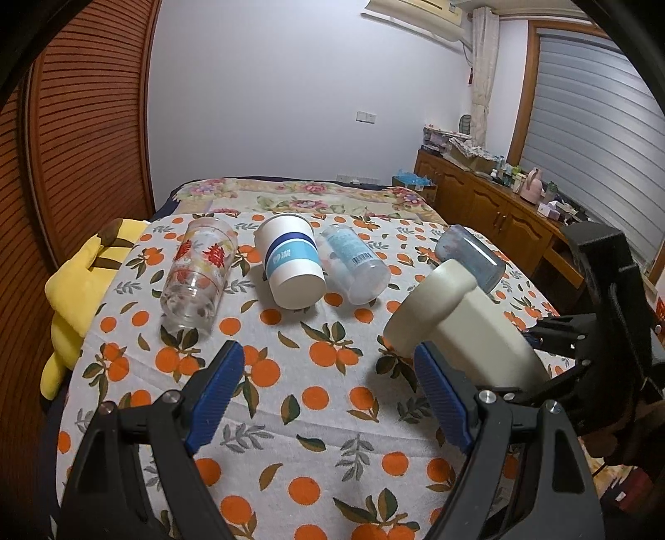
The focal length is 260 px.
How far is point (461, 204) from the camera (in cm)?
169.5
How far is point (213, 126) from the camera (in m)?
1.670
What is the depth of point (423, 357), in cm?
10.4
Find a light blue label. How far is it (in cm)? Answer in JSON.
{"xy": [291, 250], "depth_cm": 24.0}
